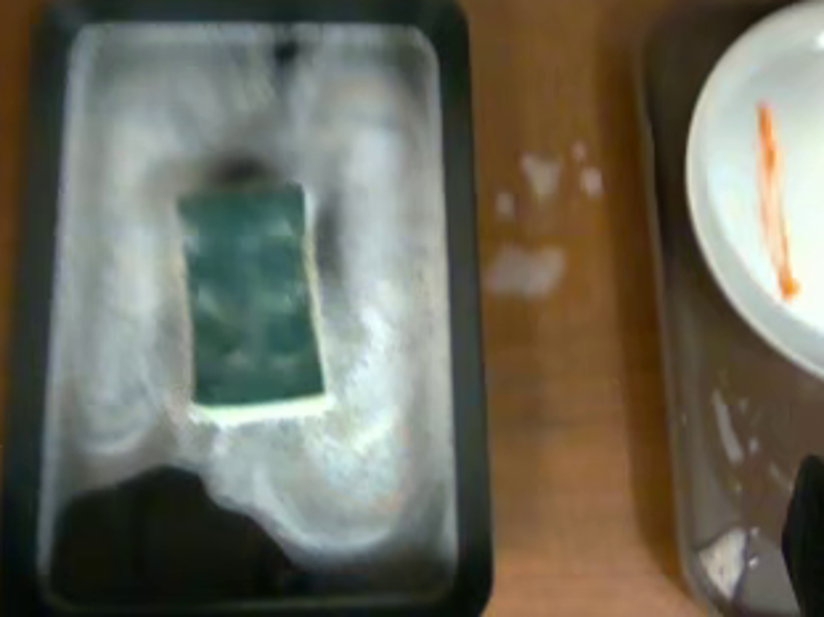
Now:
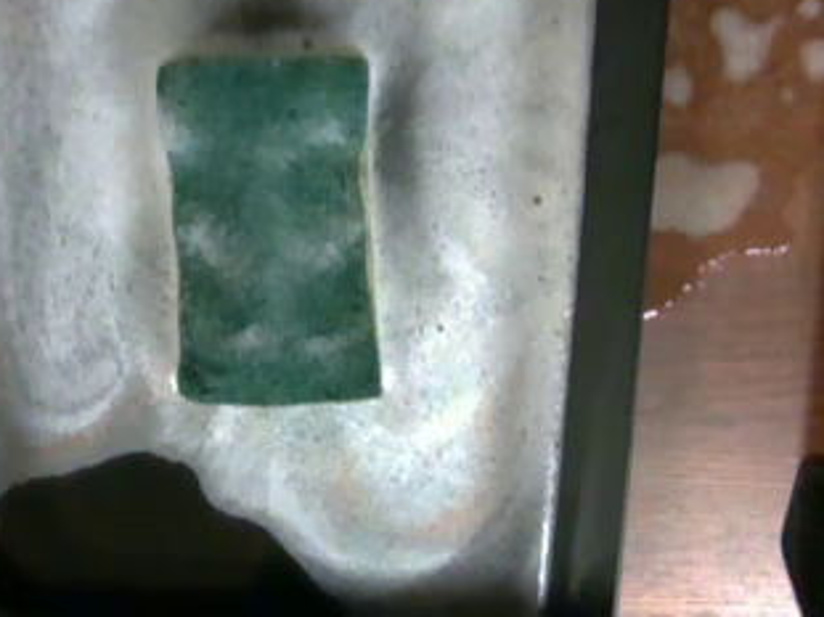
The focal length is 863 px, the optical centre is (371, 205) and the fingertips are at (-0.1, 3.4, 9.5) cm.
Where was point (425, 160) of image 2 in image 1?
[346, 256]
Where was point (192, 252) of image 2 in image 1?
[199, 308]
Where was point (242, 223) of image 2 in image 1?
[230, 286]
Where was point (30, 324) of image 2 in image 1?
[90, 379]
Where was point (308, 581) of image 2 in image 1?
[284, 557]
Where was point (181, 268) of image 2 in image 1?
[193, 326]
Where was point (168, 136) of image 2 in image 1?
[185, 238]
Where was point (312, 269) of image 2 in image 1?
[275, 313]
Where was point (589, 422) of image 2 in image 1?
[464, 418]
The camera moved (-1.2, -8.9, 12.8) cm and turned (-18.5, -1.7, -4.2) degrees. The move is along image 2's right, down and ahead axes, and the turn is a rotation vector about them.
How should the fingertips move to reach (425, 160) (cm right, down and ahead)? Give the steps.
Same point in image 1: (346, 256)
Lens distortion: small
With the camera's turn undone = (346, 256) rotated by (18.5, 1.7, 4.2) degrees = (378, -29)
Shift in y = -29 − 160 = -189 px
Pixels from centre = -29 − 205 = -234 px
Depth = (focal length × move down − pixels from centre × move ahead) ÷ shift = (863 × (-8.9) − (-234) × 12.8) ÷ (-189) = (-7680.7 − (-2995.2)) ÷ (-189) = -4685.5 ÷ (-189) = 24.8 cm
Right of the camera = (x − centre x) × depth ÷ focal length = (425 − 371) × 24.8 ÷ 863 = 1.6 cm
Down from the camera = (y − centre y) × depth ÷ focal length = (160 − 205) × 24.8 ÷ 863 = -1.3 cm
From the fingertips = (right, down, depth) − fingertips = (1.6, -1.3, 24.8) − (-0.1, 3.4, 9.5) = (1.7, -4.7, 15.3) cm
Between the fingers? no
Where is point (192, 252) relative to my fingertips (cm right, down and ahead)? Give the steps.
Same point in image 1: (199, 308)
Lens distortion: small
With the camera's turn undone = (199, 308) rotated by (18.5, 1.7, 4.2) degrees = (226, 15)
Shift in y = 15 − 252 = -237 px
Pixels from centre = 15 − 205 = -190 px
Depth = (focal length × move down − pixels from centre × move ahead) ÷ shift = (863 × (-8.9) − (-190) × 12.8) ÷ (-237) = (-7680.7 − (-2432)) ÷ (-237) = -5248.7 ÷ (-237) = 22.1 cm
Right of the camera = (x − centre x) × depth ÷ focal length = (192 − 371) × 22.1 ÷ 863 = -4.6 cm
Down from the camera = (y − centre y) × depth ÷ focal length = (252 − 205) × 22.1 ÷ 863 = 1.2 cm
From the fingertips = (right, down, depth) − fingertips = (-4.6, 1.2, 22.1) − (-0.1, 3.4, 9.5) = (-4.5, -2.2, 12.6) cm
Between the fingers? no
